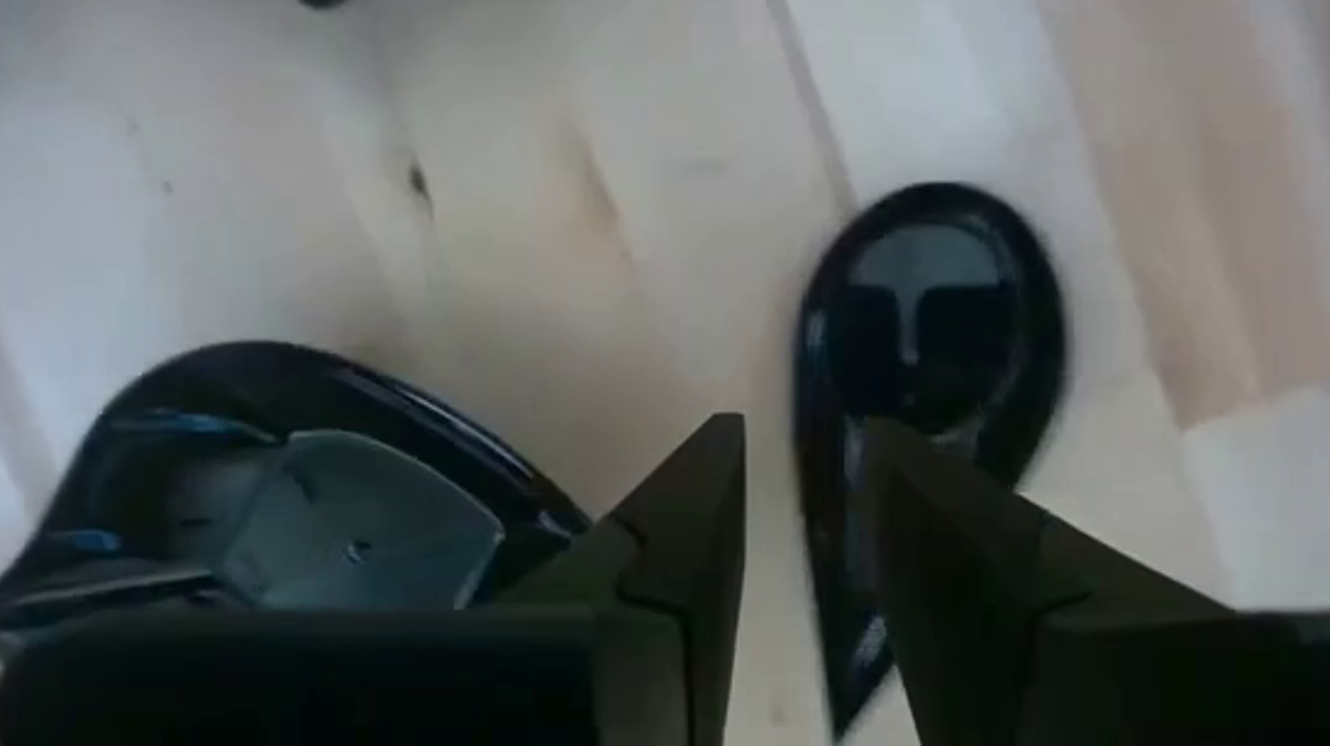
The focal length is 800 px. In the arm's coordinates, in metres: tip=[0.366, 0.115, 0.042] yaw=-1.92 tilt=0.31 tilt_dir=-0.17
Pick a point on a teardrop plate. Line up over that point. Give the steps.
Teardrop plate: pixel (928, 344)
Going straight down, the gripper lands at: (795, 394)
Error right in the picture ≈ 0.025 m
Error up in the picture ≈ 0.010 m
Picture right, in the arm's axes = (cos(yaw), sin(yaw)) = (cos(-1.92), sin(-1.92)) = (-0.342, -0.940)
Picture up, in the arm's axes = (-sin(yaw), cos(yaw)) = (0.940, -0.342)
Move = error right × picture right + error up × picture up = 0.025 × (-0.342, -0.940) + 0.010 × (0.940, -0.342) = (0.001, -0.027) m
New position = tip + move = (0.366, 0.115) + (0.001, -0.027) = (0.367, 0.088) m
Length of the move = √(0.001² + (-0.027)²) = 0.027 m
Already lined up (within 0.02 m)? 0.027 ≥ 0.02, so no
